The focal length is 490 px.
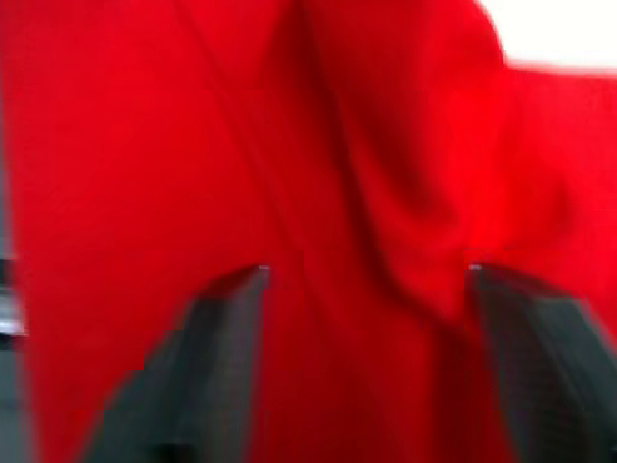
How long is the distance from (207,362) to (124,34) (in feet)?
0.37

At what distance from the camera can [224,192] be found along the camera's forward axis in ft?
0.40

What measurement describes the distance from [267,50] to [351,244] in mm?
66

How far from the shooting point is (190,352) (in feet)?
0.23

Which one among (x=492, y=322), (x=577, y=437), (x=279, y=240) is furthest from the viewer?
(x=279, y=240)

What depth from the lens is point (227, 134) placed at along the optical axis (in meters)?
0.13

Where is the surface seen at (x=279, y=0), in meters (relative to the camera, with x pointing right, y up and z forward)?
(-0.008, 0.069, 0.146)

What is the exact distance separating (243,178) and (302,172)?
0.01 metres

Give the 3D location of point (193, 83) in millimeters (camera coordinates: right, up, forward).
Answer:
(-32, 41, 139)

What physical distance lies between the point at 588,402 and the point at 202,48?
0.431 feet

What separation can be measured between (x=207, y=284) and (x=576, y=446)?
7.7cm

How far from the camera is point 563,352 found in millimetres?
64

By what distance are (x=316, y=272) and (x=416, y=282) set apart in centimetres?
2.2

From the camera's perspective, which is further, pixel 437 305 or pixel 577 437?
pixel 437 305

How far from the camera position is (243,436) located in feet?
0.25

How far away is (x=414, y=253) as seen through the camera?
10.3 cm

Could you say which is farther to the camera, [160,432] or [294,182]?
[294,182]

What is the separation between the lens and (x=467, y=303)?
0.10m

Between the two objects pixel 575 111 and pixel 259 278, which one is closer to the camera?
pixel 259 278

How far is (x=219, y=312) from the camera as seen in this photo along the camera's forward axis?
7.6 centimetres

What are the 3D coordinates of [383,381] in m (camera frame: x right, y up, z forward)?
(0.014, -0.028, 0.093)

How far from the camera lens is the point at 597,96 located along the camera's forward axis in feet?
0.46

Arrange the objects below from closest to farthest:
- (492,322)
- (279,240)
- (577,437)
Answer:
(577,437) → (492,322) → (279,240)
